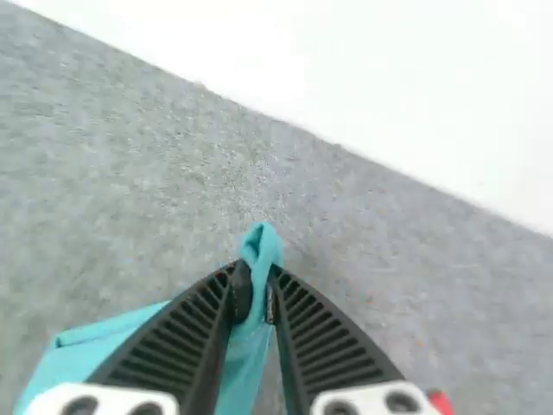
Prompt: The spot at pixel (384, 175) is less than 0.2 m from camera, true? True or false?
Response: False

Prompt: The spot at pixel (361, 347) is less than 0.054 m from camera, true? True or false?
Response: False

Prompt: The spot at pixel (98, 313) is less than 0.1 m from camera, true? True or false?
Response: False

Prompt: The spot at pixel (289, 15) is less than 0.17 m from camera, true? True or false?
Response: False

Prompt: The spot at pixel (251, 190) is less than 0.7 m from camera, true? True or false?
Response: True

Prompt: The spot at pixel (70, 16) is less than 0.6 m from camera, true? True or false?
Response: True

